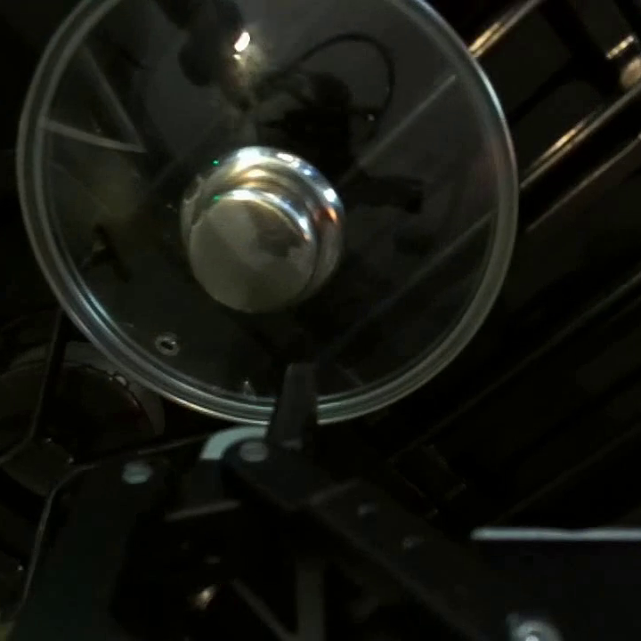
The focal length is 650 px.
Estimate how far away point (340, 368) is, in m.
0.316
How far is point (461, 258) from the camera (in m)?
0.280
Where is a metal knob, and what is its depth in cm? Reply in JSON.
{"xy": [261, 207], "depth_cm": 21.2}
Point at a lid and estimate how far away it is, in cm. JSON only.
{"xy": [269, 167], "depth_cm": 22.7}
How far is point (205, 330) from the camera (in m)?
0.310
